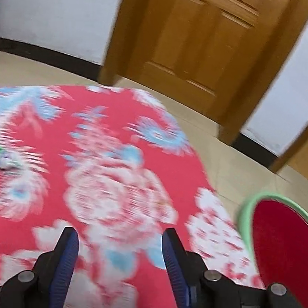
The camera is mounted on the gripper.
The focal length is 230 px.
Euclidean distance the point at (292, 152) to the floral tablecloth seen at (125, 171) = 147.7 centimeters
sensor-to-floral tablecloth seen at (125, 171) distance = 25.9 centimeters
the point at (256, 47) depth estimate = 123.5 centimeters
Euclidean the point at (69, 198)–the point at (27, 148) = 8.1 centimeters
